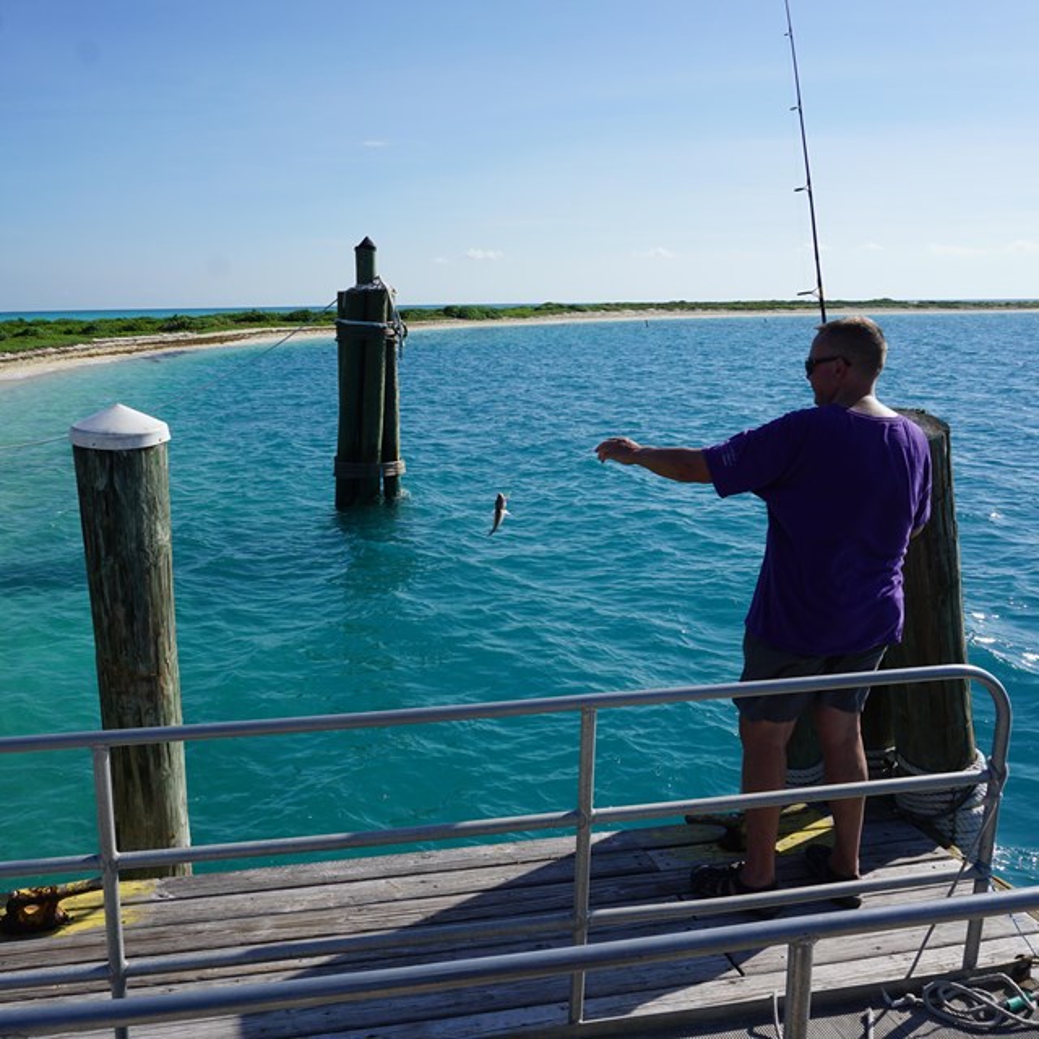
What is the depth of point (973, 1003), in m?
3.301
